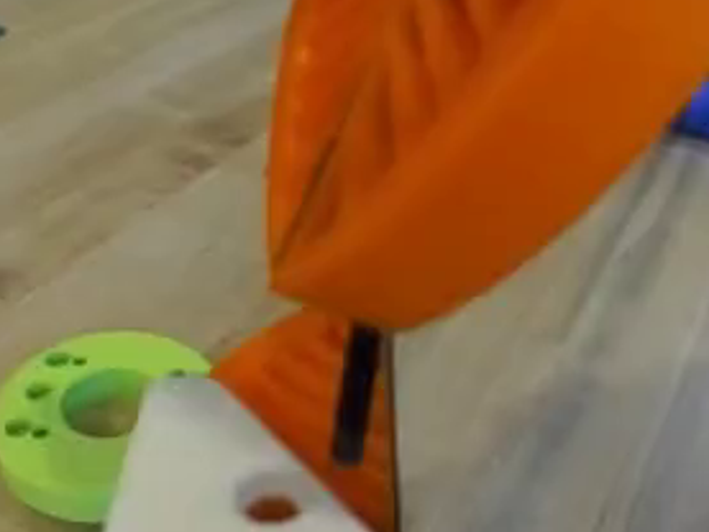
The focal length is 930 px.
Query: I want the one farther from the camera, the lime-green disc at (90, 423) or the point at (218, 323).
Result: The point at (218, 323)
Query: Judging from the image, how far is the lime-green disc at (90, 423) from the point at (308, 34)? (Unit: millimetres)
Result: 279 mm
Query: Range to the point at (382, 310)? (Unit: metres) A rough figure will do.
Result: 0.11 m
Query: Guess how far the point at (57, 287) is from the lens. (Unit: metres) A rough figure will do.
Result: 0.45 m
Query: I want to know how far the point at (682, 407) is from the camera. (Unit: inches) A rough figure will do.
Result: 16 in
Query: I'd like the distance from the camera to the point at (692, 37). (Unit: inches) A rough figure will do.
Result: 3 in
